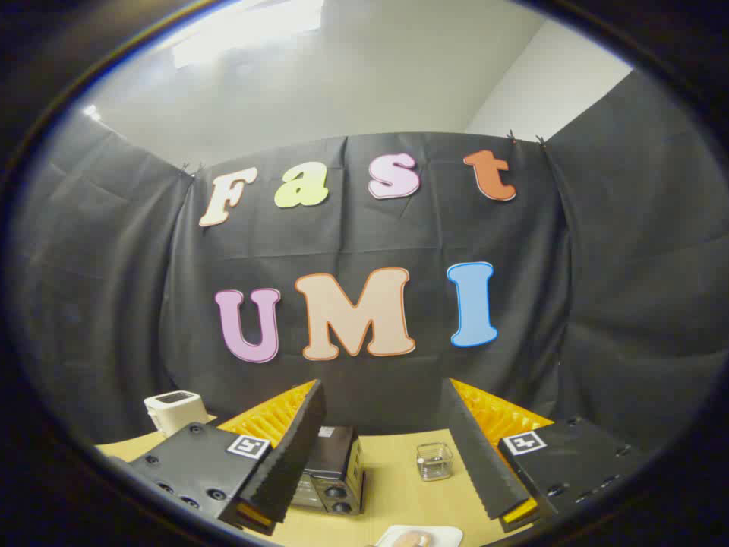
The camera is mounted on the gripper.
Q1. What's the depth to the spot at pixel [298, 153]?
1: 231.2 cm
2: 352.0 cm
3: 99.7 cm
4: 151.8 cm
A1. 3

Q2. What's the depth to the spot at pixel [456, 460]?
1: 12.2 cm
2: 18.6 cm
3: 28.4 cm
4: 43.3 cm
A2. 4

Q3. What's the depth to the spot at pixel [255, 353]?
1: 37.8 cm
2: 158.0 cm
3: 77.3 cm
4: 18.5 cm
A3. 3

